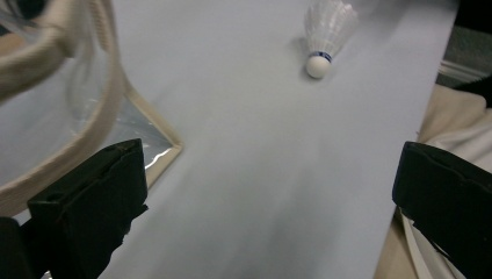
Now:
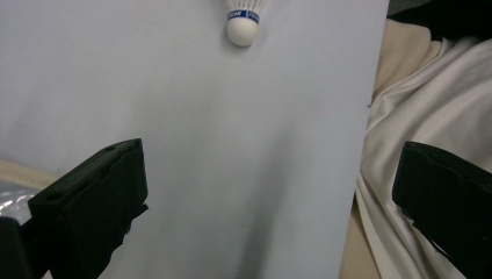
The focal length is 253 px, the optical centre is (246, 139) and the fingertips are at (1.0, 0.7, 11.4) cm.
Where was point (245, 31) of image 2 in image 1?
[319, 66]
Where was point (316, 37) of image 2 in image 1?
[375, 79]
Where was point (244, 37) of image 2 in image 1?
[318, 71]
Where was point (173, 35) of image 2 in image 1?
[266, 64]
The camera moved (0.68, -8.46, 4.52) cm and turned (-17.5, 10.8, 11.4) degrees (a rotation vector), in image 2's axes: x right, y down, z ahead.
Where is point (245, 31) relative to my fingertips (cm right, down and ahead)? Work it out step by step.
In image 1: (319, 66)
Lens distortion: small
With the camera's turn undone = (319, 66) rotated by (17.5, -10.8, -11.4) degrees = (251, -35)
Parallax in y = -35 − 31 = -66 px
Pixels from centre = -35 − 139 = -174 px
Depth = (focal length × move down − pixels from centre × move ahead) ÷ parallax = (253 × (-8.46) − (-174) × 4.52) ÷ (-66) = (-2140.38 − (-786.48)) ÷ (-66) = -1353.9 ÷ (-66) = 20.5 cm
Right of the camera ≈ -0.1 cm
Down from the camera ≈ -8.9 cm
From the fingertips = (right, down, depth) − fingertips = (-0.1, -8.9, 20.5) − (1.0, 0.7, 11.4) = (-1.1, -9.6, 9.1) cm
Between the fingers? no
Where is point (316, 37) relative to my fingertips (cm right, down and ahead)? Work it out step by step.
In image 1: (375, 79)
Lens distortion: small
With the camera's turn undone = (375, 79) rotated by (17.5, -10.8, -11.4) degrees = (310, -26)
Parallax in y = -26 − 37 = -63 px
Pixels from centre = -26 − 139 = -165 px
Depth = (focal length × move down − pixels from centre × move ahead) ÷ parallax = (253 × (-8.46) − (-165) × 4.52) ÷ (-63) = (-2140.38 − (-745.8)) ÷ (-63) = -1394.58 ÷ (-63) = 22.1 cm
Right of the camera = (x − centre x) × depth ÷ focal length = (316 − 246) × 22.1 ÷ 253 = 6.1 cm
Down from the camera = (y − centre y) × depth ÷ focal length = (37 − 139) × 22.1 ÷ 253 = -8.9 cm
From the fingertips = (right, down, depth) − fingertips = (6.1, -8.9, 22.1) − (1.0, 0.7, 11.4) = (5.1, -9.6, 10.7) cm
Between the fingers? no
